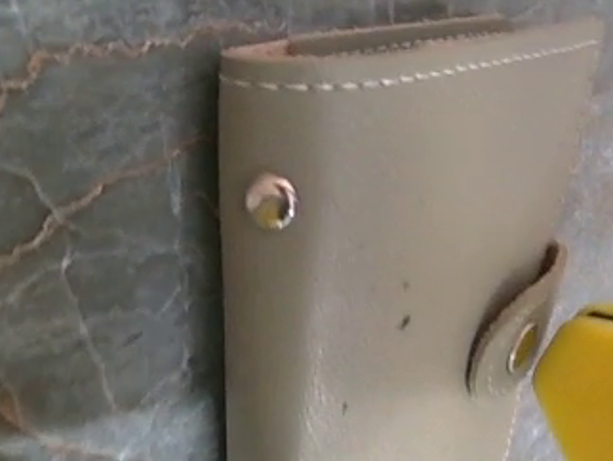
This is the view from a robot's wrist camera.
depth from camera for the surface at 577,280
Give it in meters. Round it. 0.22 m.
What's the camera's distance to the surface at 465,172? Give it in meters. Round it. 0.11 m.
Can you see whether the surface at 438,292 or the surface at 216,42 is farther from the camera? The surface at 438,292.
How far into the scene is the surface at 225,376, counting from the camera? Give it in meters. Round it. 0.10 m.
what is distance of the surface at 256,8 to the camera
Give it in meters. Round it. 0.09 m.
